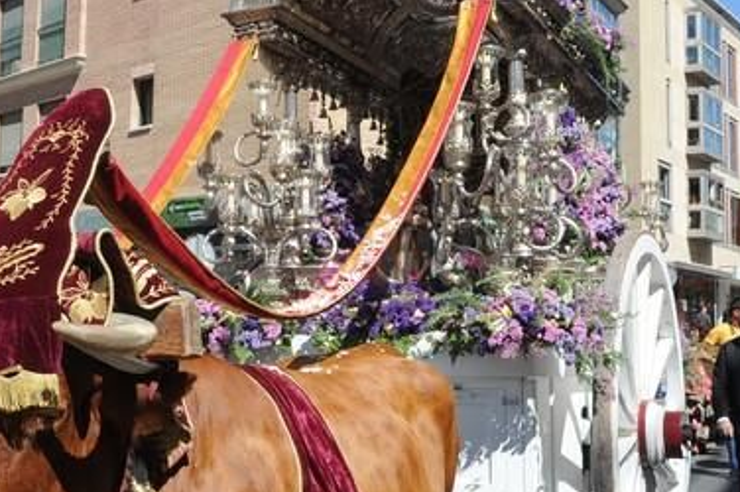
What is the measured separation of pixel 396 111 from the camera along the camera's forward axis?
7733mm

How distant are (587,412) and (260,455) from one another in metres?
3.19

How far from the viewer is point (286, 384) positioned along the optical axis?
3083 mm

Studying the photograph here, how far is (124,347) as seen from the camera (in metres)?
1.98

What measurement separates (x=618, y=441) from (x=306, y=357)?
1.43 metres

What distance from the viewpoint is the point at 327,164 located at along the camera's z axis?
21.0 feet

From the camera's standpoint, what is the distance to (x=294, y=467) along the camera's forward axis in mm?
2740

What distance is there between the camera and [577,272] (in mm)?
4980

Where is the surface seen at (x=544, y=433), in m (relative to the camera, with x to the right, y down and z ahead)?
(0.80, 0.88, 4.70)

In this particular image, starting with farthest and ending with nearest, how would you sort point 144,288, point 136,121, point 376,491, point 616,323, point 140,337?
point 136,121, point 616,323, point 376,491, point 144,288, point 140,337

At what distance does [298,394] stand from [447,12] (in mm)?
4332

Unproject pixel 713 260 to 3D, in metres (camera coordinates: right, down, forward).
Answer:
(12.15, 0.51, 36.54)

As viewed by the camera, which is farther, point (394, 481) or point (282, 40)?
point (282, 40)

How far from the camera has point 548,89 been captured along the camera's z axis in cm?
569

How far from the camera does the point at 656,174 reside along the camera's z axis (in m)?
32.0

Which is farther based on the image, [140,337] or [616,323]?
[616,323]

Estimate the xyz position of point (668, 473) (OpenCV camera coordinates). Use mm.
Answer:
(1582, 1219, 5474)

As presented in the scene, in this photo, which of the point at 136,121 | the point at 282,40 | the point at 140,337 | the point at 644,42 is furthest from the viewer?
the point at 644,42

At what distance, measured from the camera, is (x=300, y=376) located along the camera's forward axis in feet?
11.6

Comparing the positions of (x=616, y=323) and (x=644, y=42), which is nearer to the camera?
(x=616, y=323)

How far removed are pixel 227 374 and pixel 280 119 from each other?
3610 millimetres

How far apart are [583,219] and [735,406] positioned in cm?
305

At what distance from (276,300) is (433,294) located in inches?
35.8
